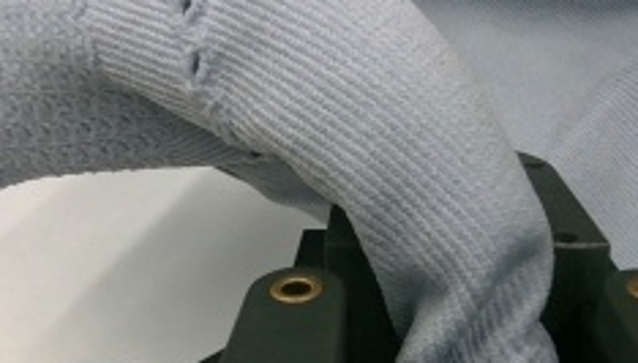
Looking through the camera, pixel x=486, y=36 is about 159 mm away.
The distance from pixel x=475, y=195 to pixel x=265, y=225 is 204 mm.
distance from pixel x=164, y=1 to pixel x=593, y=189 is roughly 105 mm
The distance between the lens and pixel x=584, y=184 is 139 mm.
